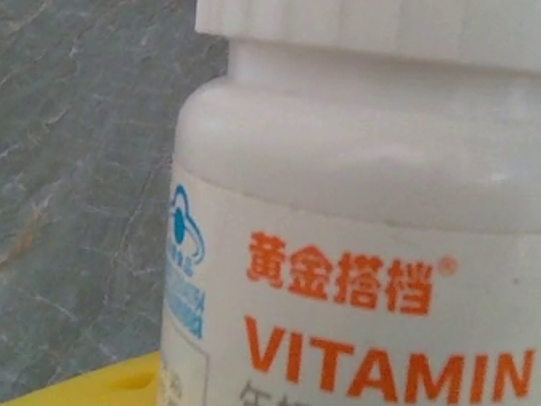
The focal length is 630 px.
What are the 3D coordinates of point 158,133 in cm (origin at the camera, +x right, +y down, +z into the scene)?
(-5.6, -3.5, 32.3)

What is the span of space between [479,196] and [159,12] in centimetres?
33.9

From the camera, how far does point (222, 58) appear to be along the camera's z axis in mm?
340

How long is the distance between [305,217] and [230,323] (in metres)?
0.01

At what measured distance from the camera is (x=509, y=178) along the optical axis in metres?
0.05

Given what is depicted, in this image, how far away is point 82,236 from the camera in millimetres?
303

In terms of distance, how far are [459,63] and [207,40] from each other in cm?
31.2

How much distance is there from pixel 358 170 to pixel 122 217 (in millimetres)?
266

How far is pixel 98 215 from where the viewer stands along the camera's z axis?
30.6cm

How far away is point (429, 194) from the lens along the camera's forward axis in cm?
4.8

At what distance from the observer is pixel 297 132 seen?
0.169ft

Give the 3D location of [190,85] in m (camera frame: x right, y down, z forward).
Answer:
(-0.042, -0.062, 0.334)

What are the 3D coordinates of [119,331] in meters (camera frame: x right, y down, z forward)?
(-0.062, 0.053, 0.281)

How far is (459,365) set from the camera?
0.05m

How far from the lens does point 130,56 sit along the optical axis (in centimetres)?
34.7

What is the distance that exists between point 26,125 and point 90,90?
3.6cm

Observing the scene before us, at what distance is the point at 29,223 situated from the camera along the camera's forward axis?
0.31m
